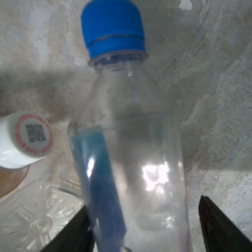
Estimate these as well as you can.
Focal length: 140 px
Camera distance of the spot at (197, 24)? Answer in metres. Its depth is about 0.087 m.
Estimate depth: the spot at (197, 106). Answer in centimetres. That's 9.8 cm.
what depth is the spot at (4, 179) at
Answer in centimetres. It's about 10.7 cm away.
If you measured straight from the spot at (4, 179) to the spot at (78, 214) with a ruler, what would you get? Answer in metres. I'd say 0.059 m.
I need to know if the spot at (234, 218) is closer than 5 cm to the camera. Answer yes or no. no
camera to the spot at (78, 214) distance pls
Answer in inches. Estimated at 3.3 in.
